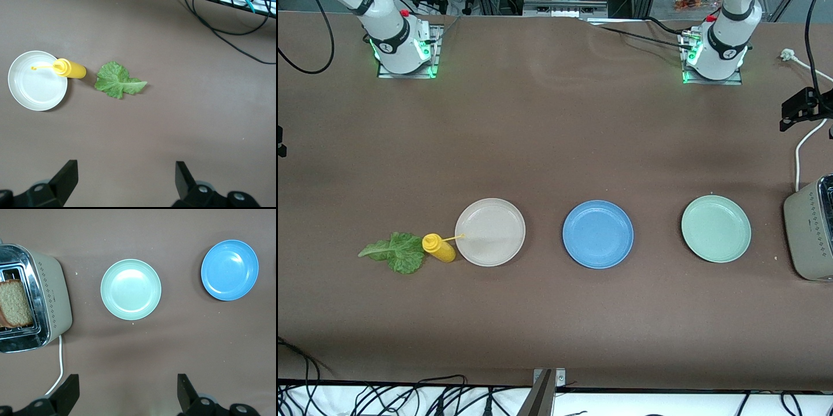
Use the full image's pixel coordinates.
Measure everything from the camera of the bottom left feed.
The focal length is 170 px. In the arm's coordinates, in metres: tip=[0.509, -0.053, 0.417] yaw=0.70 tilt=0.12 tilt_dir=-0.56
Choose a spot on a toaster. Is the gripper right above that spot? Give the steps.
Toaster: at (52, 295)
Going straight down, the gripper lands at: (132, 308)
Offset right in the picture: about -0.207 m
Offset up in the picture: about 0.059 m
Picture right, in the arm's axes = (cos(yaw), sin(yaw)) = (cos(0.70), sin(0.70)) = (0.765, 0.644)
Picture up, in the arm's axes = (-sin(yaw), cos(yaw)) = (-0.644, 0.765)
Move = offset right * picture right + offset up * picture up = -0.207 * (0.765, 0.644) + 0.059 * (-0.644, 0.765) = (-0.196, -0.088) m
Target = tip + move = (0.509, -0.053) + (-0.196, -0.088) = (0.313, -0.141) m
Distance to move = sqrt((-0.196)^2 + (-0.088)^2) = 0.215 m
Lined up (within 0.02 m)? 0.215 >= 0.02, so no
